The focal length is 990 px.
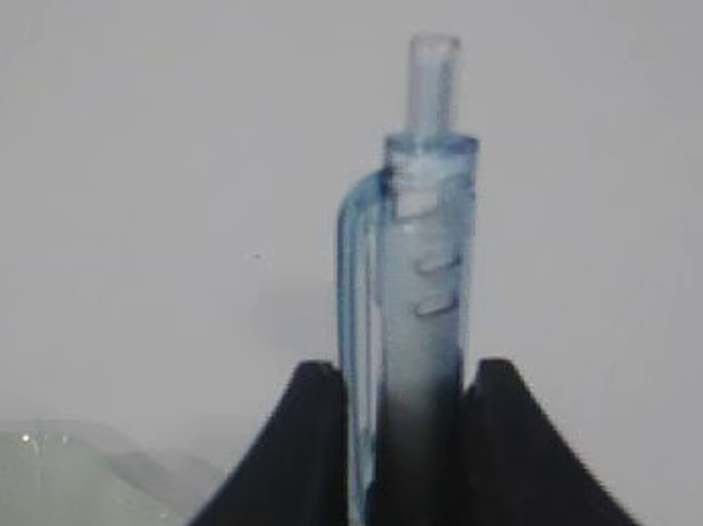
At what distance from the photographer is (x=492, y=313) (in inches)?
22.13

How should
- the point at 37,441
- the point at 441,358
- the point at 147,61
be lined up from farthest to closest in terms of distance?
the point at 147,61 > the point at 37,441 > the point at 441,358

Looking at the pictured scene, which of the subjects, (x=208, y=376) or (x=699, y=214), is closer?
(x=208, y=376)

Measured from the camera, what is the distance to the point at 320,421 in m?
0.101

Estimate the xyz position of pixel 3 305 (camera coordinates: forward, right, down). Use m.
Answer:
(0.584, -0.197, 0.023)

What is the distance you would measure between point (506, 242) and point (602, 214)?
0.213 feet

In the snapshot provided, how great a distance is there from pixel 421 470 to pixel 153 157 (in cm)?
56.9

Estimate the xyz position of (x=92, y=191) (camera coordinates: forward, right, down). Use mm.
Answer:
(641, -164, -46)

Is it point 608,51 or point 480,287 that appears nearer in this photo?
point 480,287

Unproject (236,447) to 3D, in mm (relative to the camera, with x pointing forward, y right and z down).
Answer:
(515, -57, 92)

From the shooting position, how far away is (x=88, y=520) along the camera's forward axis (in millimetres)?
453

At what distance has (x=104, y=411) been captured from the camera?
1.752 feet

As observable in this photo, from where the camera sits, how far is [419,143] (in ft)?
0.353

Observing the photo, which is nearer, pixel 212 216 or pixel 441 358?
pixel 441 358

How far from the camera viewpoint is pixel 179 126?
67.8cm

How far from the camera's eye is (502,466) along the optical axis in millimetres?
93

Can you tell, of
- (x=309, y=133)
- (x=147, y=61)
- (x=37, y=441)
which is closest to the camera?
(x=37, y=441)

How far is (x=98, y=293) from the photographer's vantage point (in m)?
0.587

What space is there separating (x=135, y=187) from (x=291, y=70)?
0.150 m

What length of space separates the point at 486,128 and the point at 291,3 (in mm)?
208

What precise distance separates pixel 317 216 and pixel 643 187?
8.10 inches

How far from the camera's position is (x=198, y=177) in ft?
2.119
